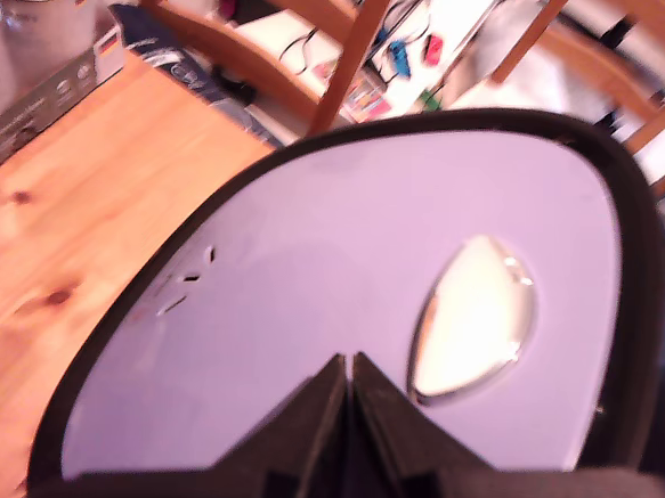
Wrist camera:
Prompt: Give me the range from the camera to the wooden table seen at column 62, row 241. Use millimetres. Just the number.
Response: 450

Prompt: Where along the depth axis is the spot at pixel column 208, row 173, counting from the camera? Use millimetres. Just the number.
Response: 534

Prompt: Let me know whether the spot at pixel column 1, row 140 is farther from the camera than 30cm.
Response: Yes

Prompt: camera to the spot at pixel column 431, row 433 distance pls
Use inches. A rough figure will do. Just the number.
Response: 4

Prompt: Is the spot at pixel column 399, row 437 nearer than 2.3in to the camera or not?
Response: No

